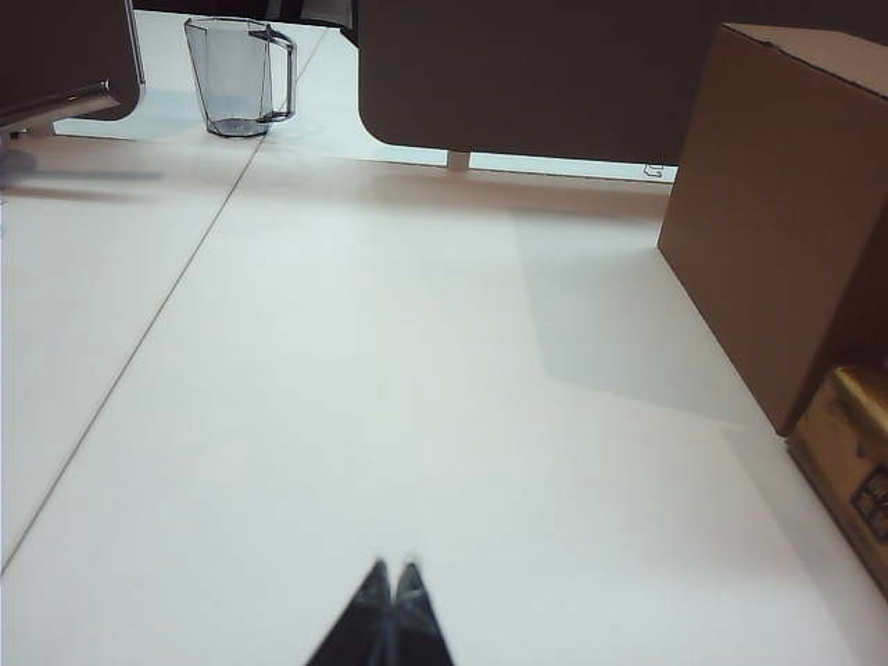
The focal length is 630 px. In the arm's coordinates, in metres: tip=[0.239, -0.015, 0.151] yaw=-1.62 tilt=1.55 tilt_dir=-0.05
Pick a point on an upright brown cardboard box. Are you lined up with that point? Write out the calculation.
Upright brown cardboard box: at (791, 207)
Going straight down, the gripper lands: below the picture
Error right in the picture ≈ 0.191 m
Error up in the picture ≈ 0.270 m
Picture right, in the arm's axes = (cos(yaw), sin(yaw)) = (cos(-1.62), sin(-1.62)) = (-0.049, -0.999)
Picture up, in the arm's axes = (-sin(yaw), cos(yaw)) = (0.999, -0.049)
Move = error right · picture right + error up · picture up = 0.191 · (-0.049, -0.999) + 0.270 · (0.999, -0.049) = (0.260, -0.204) m
Target = tip + move = (0.239, -0.015) + (0.260, -0.204) = (0.499, -0.219) m
Length of the move = √(0.260² + (-0.204)²) = 0.330 m
Lined up (within 0.02 m)? 0.330 ≥ 0.02, so no
